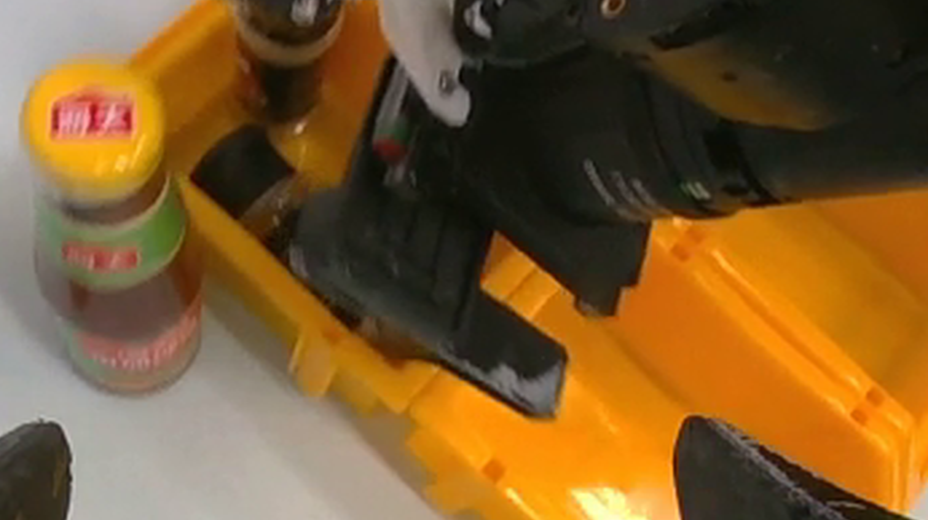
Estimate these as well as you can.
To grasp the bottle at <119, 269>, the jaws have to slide left.
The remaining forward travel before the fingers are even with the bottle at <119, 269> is 118mm.
